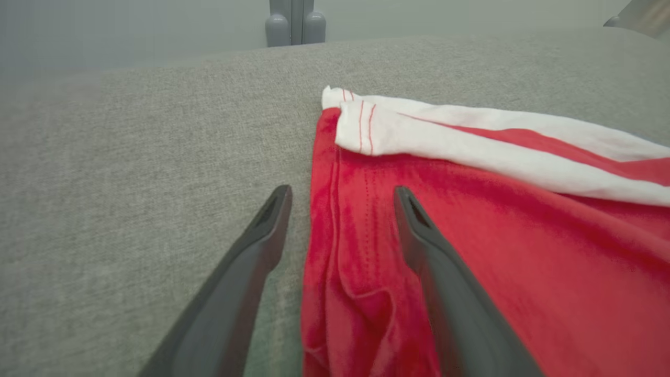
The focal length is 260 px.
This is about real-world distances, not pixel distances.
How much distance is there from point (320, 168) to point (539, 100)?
17.4 centimetres

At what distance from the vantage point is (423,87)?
170 millimetres

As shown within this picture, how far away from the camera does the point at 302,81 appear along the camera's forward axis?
0.160 m

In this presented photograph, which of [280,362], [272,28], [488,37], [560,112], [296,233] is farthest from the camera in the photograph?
[272,28]

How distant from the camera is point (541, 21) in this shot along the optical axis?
624mm

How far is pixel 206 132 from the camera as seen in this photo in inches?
5.05

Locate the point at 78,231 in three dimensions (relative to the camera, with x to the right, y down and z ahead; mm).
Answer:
(-99, 20, 95)

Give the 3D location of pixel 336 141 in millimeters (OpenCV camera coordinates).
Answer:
(1, -16, 107)

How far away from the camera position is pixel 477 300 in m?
0.060

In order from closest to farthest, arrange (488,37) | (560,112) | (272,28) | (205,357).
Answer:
(205,357) → (560,112) → (488,37) → (272,28)

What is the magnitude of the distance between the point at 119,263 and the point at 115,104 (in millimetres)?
90

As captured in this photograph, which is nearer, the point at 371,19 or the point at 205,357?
the point at 205,357

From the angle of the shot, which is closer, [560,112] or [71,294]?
[71,294]

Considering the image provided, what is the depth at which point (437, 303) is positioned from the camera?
0.065 metres

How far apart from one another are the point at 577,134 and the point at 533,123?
27 millimetres

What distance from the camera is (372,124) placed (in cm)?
10.9

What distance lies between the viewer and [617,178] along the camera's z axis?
0.111 metres

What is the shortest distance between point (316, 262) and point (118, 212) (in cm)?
8.3

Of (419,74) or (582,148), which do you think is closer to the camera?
(582,148)

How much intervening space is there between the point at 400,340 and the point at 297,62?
0.546 feet

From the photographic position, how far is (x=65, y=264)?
88 millimetres

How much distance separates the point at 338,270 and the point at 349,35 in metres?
0.511

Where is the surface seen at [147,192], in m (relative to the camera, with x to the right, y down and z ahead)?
(-0.079, 0.005, 0.107)
